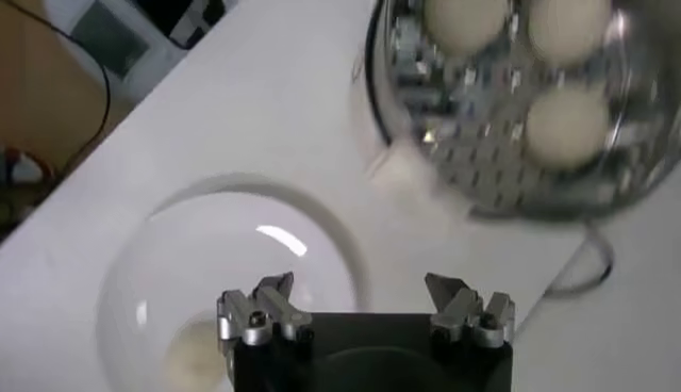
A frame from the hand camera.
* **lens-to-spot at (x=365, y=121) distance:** 48 cm
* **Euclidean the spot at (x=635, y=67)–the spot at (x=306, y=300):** 45 cm
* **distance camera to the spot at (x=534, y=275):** 52 cm
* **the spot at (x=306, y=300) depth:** 46 cm
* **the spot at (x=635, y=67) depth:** 35 cm
